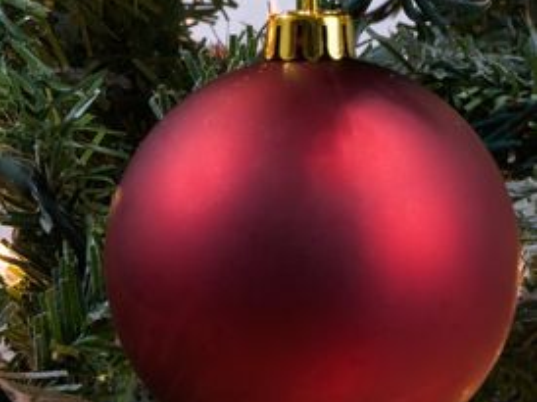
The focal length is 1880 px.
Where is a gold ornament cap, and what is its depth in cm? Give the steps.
Pixel: (310, 32)
Edges: (267, 30), (353, 32)
Span in pixels = √((353 − 267)² + (32 − 30)²) = 86 px
Physical span ≈ 1.5 cm
Depth = focal length × physical span / span in pixels = 1880 × 1.5 / 86 = 32.8 cm
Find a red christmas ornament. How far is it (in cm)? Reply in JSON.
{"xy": [310, 259], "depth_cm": 31.0}
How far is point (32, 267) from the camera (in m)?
0.418
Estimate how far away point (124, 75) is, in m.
0.520
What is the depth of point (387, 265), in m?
0.311
